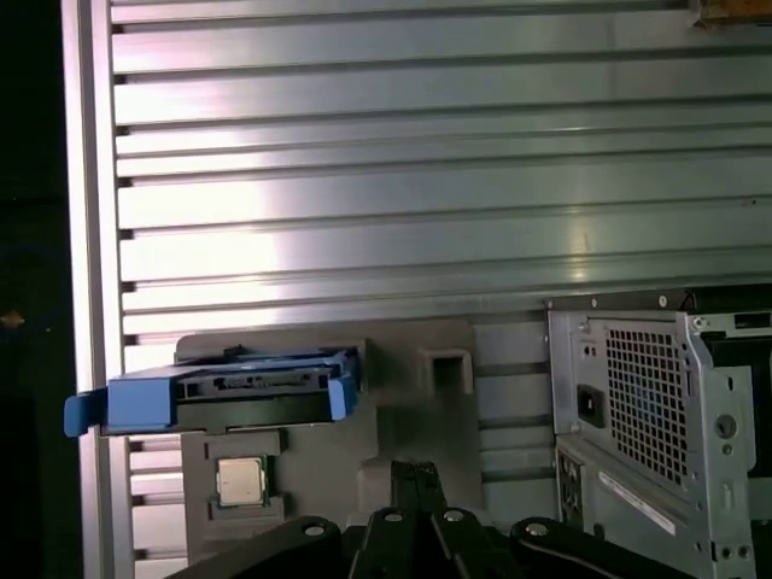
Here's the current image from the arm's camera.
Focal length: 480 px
Set the gripper width for the square silver processor chip: how wide is it? Report lengths in metres. No need to be exact. Reply in plain English.
Answer: For the square silver processor chip, the width is 0.03 metres.
Depth of the square silver processor chip from the viewer? Report lengths in metres. No need to be exact. Reply in plain English.
Answer: Along the camera's viewing axis, the square silver processor chip is 0.33 metres out.
